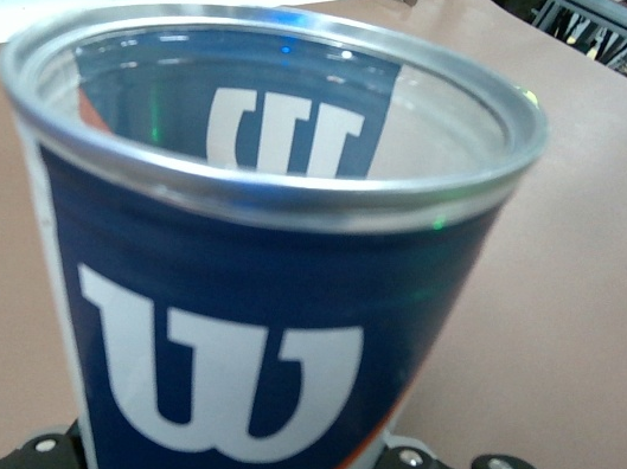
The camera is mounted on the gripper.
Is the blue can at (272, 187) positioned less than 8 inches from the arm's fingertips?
yep
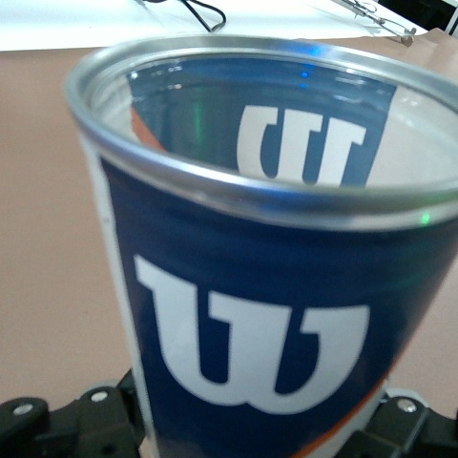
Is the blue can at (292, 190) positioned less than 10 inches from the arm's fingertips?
yep
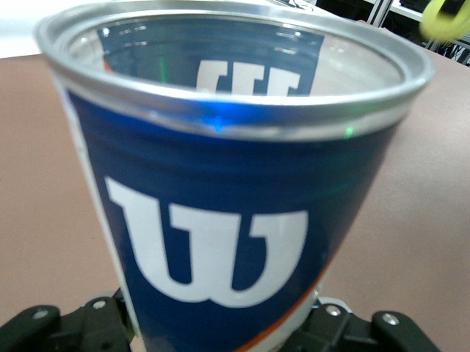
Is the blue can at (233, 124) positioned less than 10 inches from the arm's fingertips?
yep
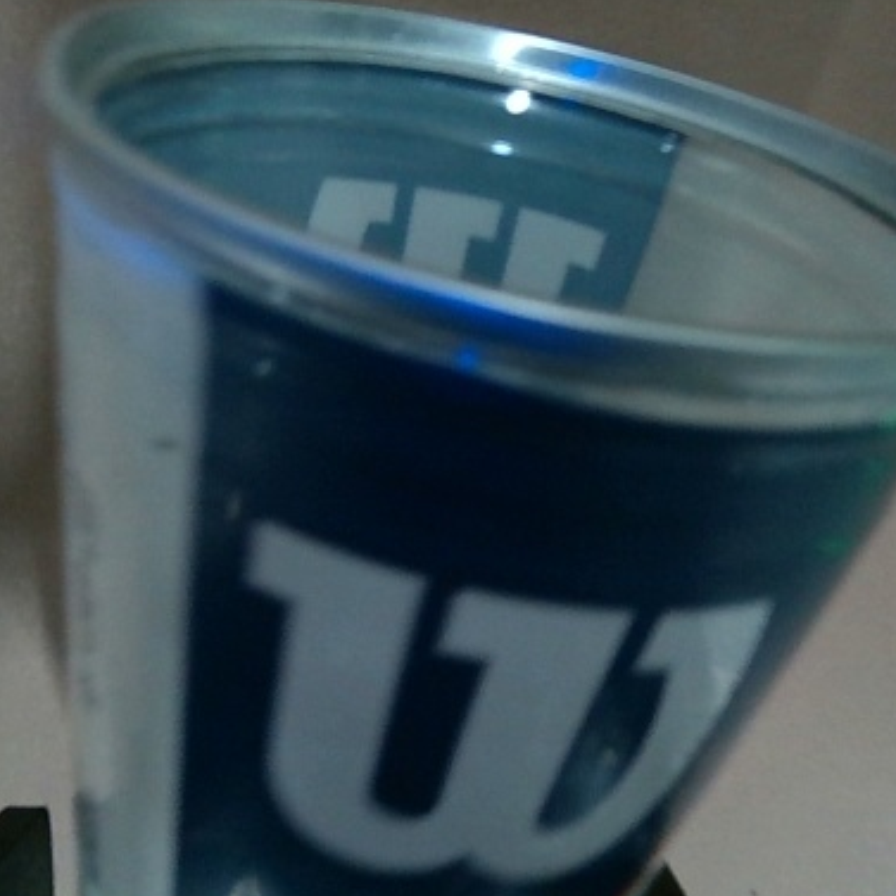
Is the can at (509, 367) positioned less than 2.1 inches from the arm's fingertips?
nope
